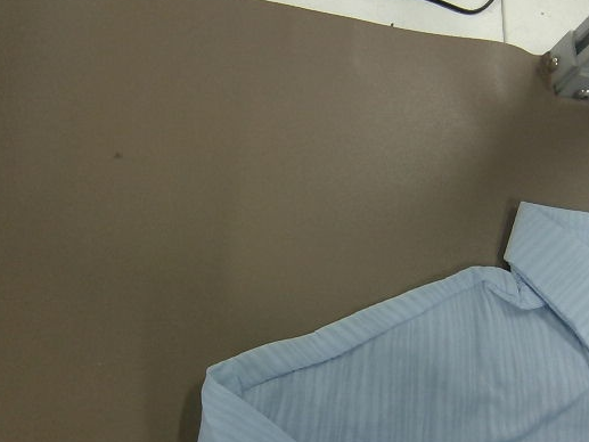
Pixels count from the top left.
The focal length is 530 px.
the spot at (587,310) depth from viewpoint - 28cm
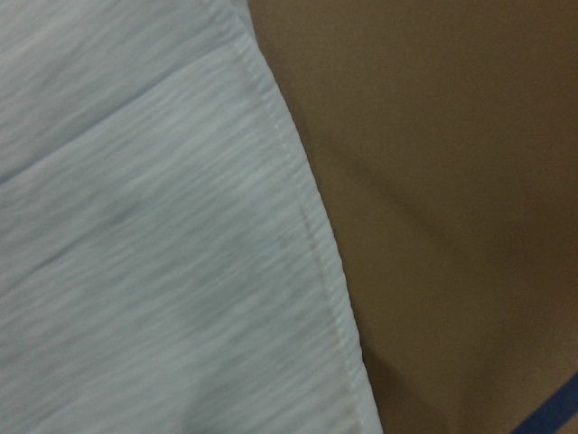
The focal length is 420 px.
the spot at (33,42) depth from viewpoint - 15cm
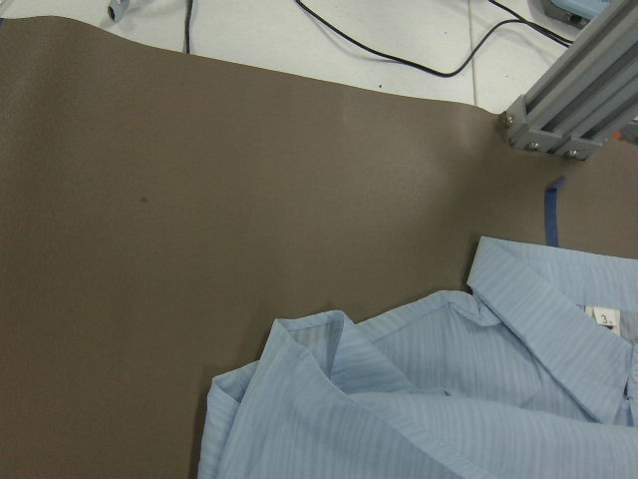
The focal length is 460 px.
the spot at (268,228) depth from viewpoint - 29cm
